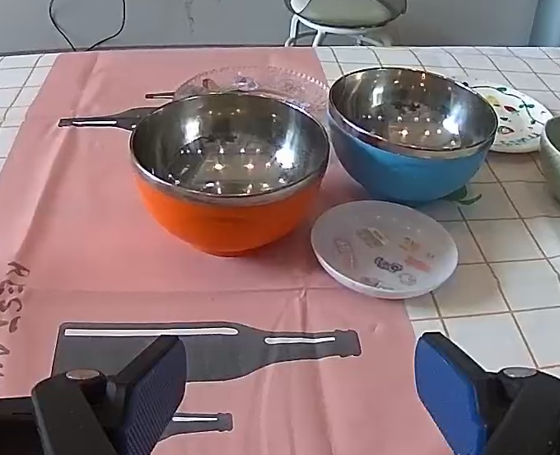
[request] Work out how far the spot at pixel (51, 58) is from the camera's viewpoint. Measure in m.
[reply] 0.653 metres
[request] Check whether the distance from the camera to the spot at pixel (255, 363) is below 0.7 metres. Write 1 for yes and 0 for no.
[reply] 1
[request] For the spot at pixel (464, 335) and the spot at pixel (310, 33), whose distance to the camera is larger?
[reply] the spot at pixel (310, 33)
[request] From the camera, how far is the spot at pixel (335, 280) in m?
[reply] 0.399 metres
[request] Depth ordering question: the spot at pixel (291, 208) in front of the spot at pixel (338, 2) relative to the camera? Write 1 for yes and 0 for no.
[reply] 1
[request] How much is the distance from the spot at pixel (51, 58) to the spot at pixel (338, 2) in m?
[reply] 0.865 metres
